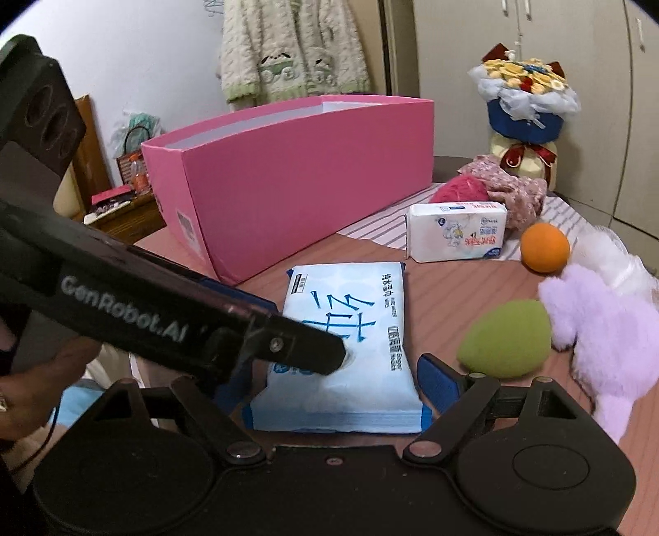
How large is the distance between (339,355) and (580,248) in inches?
7.40

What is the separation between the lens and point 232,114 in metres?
0.339

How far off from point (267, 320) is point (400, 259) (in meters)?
0.162

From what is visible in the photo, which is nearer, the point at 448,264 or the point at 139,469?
the point at 139,469

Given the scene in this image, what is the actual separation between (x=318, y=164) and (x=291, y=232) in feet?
0.193

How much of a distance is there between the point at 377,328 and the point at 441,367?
45 millimetres

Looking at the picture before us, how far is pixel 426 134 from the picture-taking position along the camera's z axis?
0.308 metres

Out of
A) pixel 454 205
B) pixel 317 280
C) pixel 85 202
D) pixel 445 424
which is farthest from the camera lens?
pixel 85 202

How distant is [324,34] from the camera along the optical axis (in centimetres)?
85.4

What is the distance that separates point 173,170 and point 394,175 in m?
0.214

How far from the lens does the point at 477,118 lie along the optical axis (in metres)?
0.776

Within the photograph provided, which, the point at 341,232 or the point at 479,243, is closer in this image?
the point at 479,243

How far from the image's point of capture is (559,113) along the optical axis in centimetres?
43.9

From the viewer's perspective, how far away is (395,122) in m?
0.265

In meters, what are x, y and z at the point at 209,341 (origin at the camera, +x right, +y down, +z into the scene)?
(-0.034, 0.013, 0.078)

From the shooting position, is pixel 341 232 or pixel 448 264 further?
pixel 341 232

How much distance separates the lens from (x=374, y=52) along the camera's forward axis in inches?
37.21

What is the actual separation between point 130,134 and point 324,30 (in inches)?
36.77

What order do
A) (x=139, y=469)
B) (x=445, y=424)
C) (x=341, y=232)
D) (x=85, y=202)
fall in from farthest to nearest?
(x=85, y=202)
(x=341, y=232)
(x=445, y=424)
(x=139, y=469)

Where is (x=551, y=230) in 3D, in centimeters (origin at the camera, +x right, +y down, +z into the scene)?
(17.2, -4.8, 19.5)

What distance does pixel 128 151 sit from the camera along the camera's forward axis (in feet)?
3.498

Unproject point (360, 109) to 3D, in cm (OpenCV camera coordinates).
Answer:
(2.4, -15.6, 22.9)

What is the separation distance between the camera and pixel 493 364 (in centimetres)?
13.7
